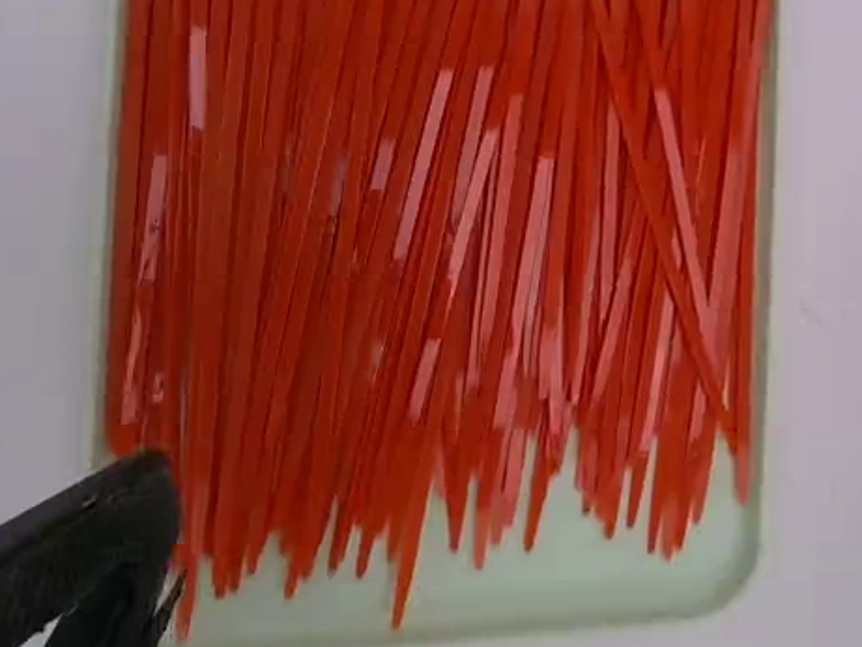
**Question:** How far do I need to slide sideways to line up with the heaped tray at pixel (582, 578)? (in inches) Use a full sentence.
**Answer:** Laterally, the heaped tray at pixel (582, 578) lies away from the gripper tips by 0.8 in to the right.

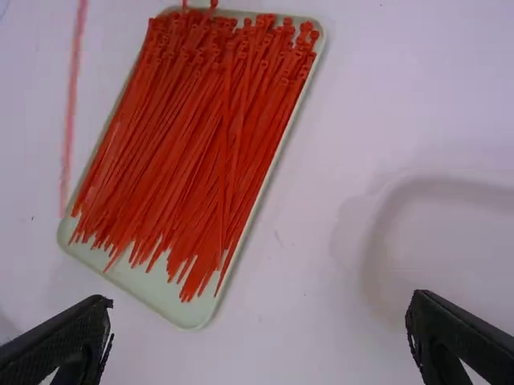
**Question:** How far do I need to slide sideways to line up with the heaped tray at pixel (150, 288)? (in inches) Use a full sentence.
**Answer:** Laterally, the heaped tray at pixel (150, 288) lies away from the gripper tips by 5.0 in to the left.

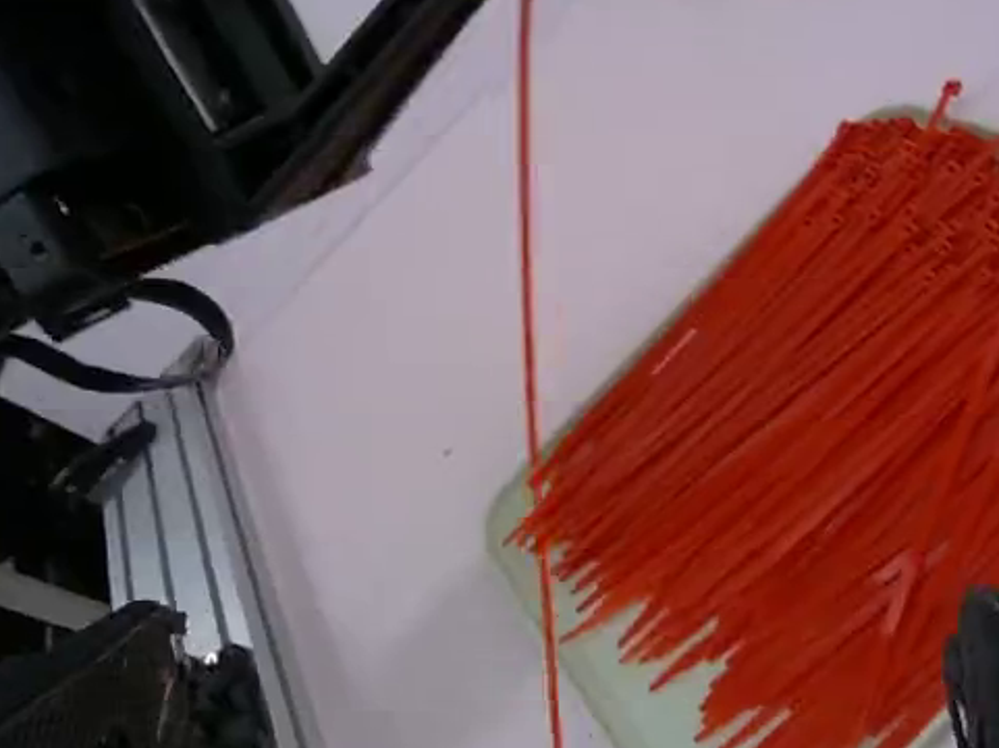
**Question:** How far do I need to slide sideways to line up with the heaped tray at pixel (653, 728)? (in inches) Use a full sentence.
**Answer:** Laterally, the heaped tray at pixel (653, 728) lies away from the gripper tips by 1.7 in to the right.

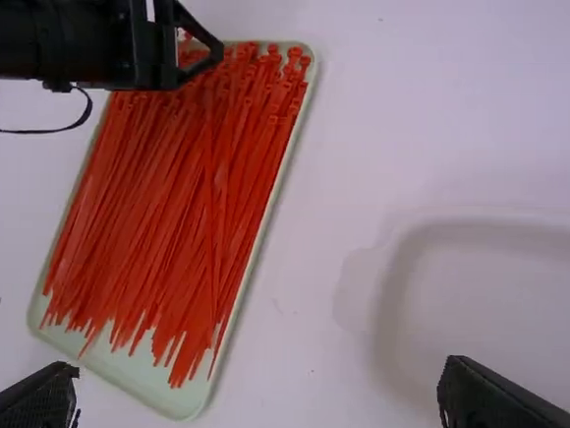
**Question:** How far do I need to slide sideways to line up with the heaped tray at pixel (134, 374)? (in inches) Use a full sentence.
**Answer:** Laterally, the heaped tray at pixel (134, 374) lies away from the gripper tips by 4.8 in to the left.

